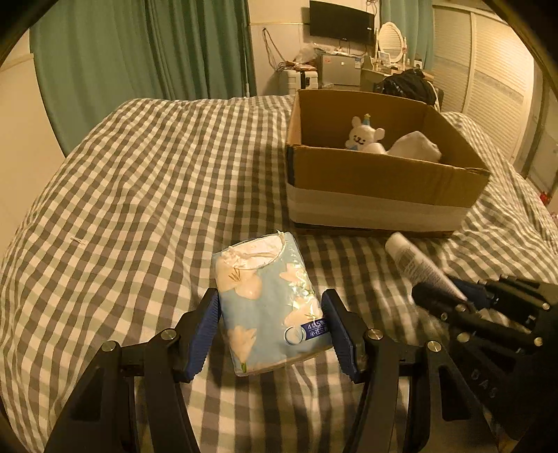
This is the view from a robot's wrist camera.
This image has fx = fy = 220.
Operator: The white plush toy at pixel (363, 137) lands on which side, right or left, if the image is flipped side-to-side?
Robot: left
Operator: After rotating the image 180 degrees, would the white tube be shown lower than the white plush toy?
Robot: no
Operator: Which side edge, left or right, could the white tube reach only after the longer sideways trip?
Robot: left
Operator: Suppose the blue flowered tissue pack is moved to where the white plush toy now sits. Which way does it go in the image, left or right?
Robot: right
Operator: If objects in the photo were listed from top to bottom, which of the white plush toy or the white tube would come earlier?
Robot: the white plush toy
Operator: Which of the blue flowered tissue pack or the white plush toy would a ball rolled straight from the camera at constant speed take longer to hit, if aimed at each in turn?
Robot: the white plush toy
